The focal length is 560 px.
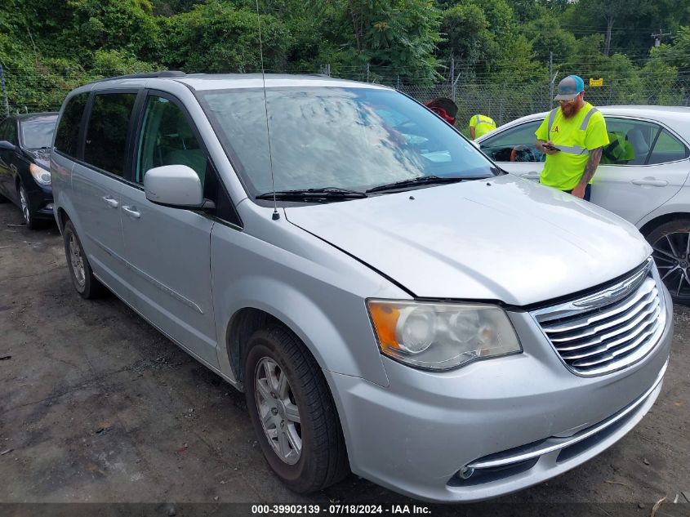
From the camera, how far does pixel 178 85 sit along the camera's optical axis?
10.2ft

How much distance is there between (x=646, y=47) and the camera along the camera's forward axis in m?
60.5

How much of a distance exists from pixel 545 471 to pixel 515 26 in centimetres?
4110

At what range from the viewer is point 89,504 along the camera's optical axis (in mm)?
2504

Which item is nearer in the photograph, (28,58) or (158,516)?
(158,516)

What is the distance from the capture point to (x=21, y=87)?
54.1 feet

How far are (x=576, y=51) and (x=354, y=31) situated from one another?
3441 cm

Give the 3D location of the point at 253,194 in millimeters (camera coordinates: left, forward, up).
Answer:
(416, 2527, 290)

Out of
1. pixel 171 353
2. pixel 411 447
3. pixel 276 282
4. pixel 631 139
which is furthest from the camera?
pixel 631 139

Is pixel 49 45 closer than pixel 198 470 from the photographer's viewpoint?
No

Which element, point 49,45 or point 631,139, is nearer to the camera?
point 631,139

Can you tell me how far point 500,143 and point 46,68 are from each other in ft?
59.1

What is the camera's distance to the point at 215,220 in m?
2.64

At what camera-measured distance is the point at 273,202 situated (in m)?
2.49

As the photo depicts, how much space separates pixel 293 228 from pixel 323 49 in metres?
21.5

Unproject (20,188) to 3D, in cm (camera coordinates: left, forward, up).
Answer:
(443, 759, 96)

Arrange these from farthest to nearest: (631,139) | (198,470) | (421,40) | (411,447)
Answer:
(421,40) → (631,139) → (198,470) → (411,447)

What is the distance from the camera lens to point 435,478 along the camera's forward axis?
192 centimetres

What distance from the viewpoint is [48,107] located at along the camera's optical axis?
16.5m

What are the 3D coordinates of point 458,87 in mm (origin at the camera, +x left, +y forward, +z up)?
(-3017, 14758, 4537)

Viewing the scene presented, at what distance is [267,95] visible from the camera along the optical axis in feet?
10.0

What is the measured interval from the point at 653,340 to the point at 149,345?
327cm

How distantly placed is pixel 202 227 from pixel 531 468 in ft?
5.90
